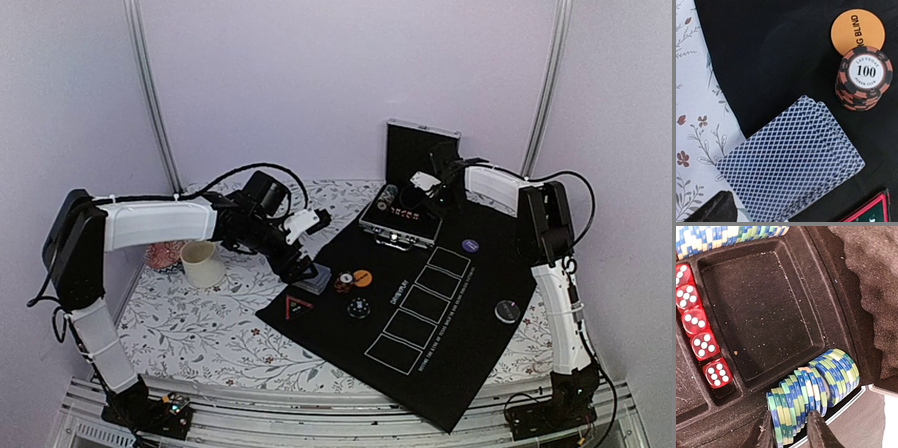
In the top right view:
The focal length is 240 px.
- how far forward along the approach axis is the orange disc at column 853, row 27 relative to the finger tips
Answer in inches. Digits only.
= 5.8
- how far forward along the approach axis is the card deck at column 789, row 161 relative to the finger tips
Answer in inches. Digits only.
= 2.6
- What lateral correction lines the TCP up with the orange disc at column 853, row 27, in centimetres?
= right 2.9
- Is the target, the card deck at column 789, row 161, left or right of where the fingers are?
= left
